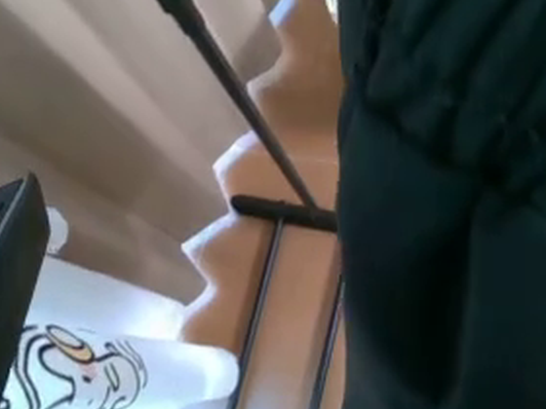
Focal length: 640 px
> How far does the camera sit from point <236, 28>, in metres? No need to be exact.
It's about 1.31 metres away.
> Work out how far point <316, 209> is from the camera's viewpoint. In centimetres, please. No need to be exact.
Looks like 142 centimetres.
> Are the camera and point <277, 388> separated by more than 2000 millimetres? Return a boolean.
false
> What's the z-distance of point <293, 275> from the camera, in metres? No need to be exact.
I'd say 1.42 metres.
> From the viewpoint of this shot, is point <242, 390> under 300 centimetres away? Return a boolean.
true
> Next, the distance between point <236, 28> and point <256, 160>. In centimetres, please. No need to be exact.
Just about 34 centimetres.
